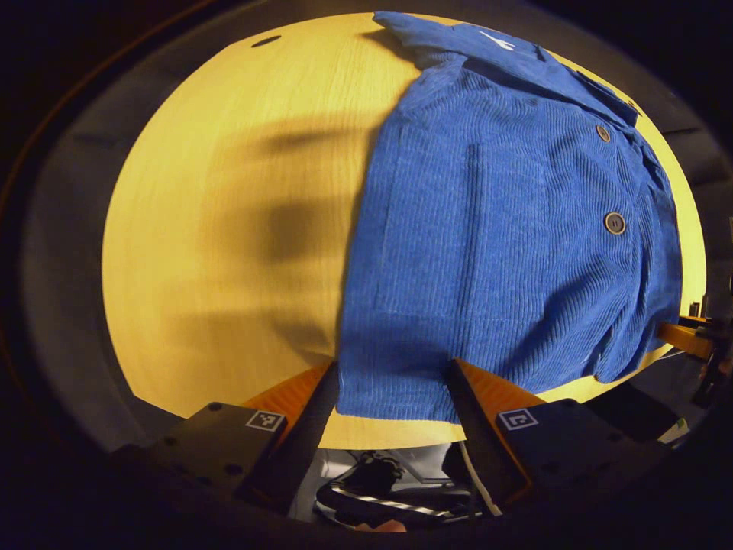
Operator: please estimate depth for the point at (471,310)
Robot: 6 inches
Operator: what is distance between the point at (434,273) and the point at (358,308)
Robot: 2 inches
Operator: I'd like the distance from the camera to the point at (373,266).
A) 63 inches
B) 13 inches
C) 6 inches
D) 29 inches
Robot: C
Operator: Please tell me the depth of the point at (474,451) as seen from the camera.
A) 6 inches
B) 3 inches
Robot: B
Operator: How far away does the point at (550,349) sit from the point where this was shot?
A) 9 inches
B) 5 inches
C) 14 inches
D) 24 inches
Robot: B
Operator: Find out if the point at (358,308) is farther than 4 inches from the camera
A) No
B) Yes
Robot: B
